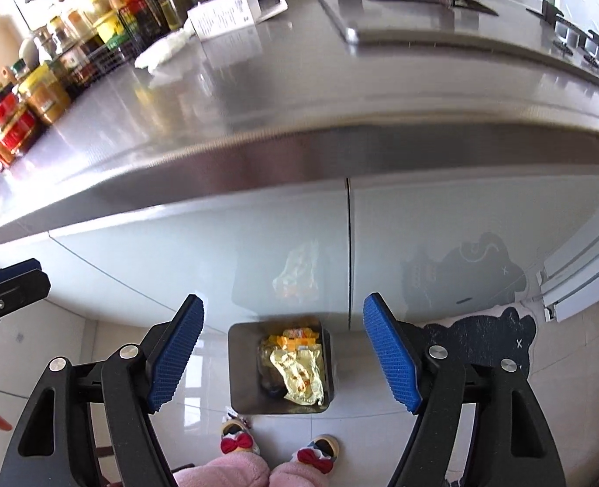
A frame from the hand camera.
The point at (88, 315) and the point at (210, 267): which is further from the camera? point at (88, 315)
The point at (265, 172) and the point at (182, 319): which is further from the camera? point at (265, 172)
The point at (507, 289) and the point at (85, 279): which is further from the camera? point at (507, 289)
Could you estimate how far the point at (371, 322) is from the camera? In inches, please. 4.1
